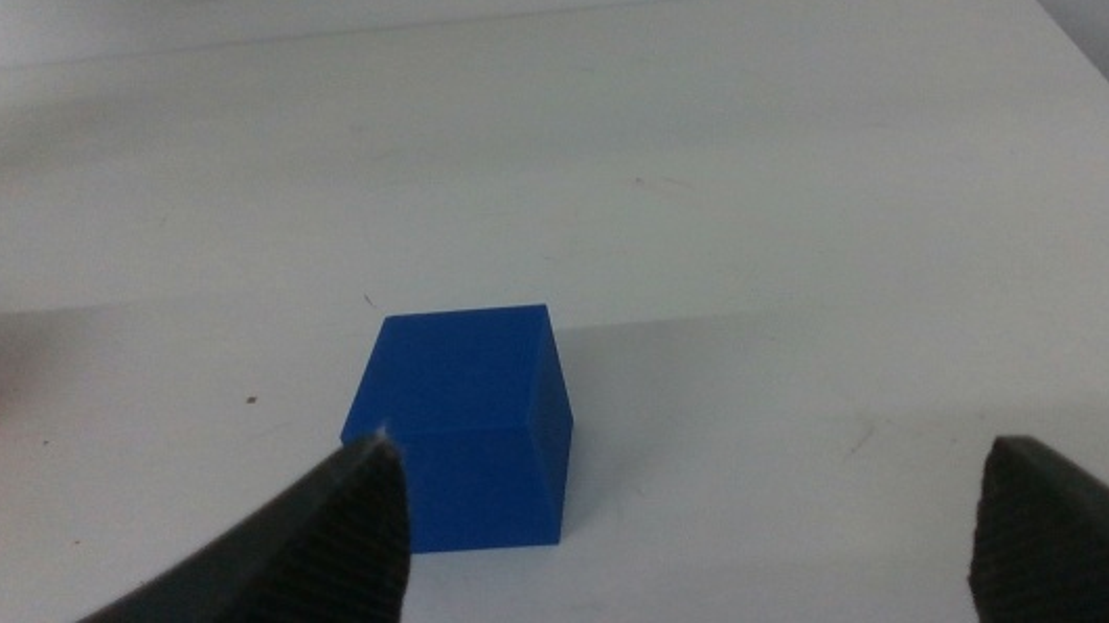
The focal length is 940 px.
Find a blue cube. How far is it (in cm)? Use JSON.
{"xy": [461, 391], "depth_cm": 25.9}
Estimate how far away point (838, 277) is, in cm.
36.3
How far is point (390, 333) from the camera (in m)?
0.285
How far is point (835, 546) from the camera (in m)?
0.262
